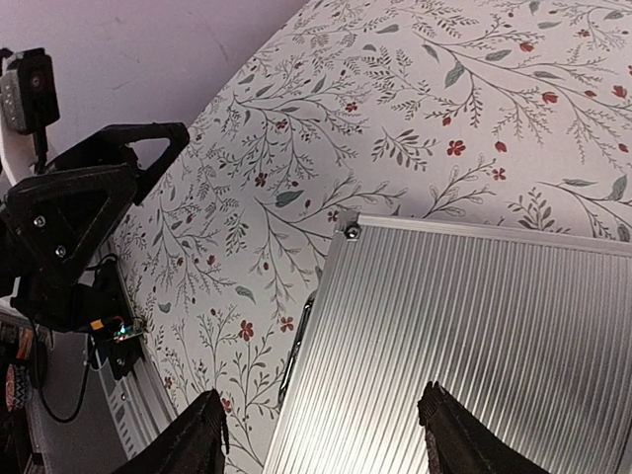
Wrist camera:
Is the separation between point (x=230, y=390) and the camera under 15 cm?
No

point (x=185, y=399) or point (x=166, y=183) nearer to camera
Point (x=185, y=399) is in front.

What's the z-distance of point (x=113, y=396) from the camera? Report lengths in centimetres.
The camera is 37 cm from point (x=113, y=396).

